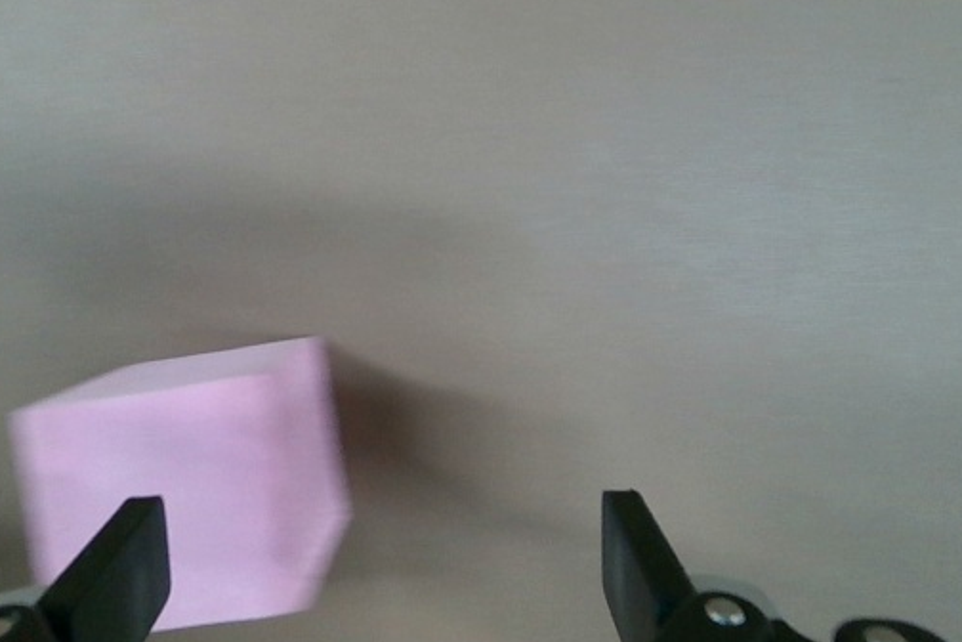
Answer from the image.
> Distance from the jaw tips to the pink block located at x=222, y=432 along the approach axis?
0.6in.
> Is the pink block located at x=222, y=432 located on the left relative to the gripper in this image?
Yes.
